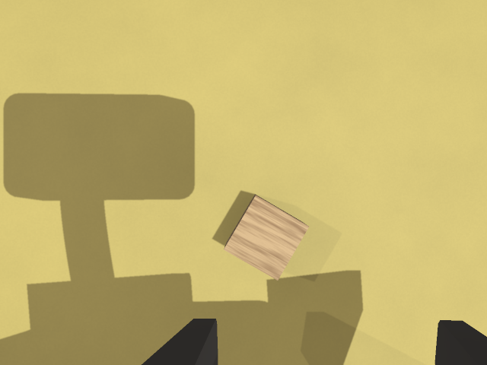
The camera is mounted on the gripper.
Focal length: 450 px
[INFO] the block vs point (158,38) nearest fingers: block
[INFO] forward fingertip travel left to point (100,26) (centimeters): 6.7
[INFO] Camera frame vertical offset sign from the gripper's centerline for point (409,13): up
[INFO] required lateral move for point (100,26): left
